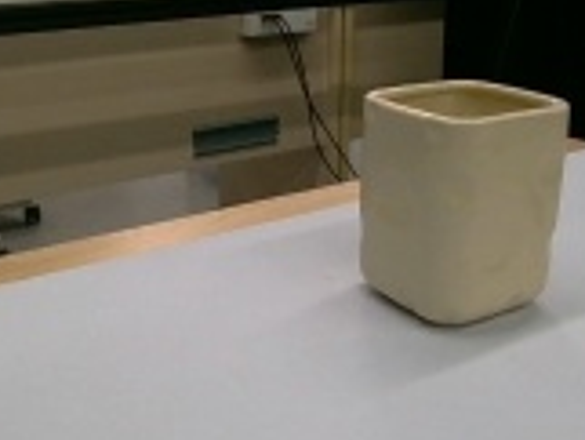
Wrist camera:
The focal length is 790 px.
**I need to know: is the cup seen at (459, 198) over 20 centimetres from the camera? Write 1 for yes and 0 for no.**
1

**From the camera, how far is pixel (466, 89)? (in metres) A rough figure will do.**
0.44 metres

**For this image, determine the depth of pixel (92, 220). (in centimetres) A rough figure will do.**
226 centimetres

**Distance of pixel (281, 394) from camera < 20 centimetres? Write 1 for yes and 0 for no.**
0

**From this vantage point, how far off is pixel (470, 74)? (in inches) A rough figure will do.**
62 inches

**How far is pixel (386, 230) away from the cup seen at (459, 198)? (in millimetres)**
49 millimetres

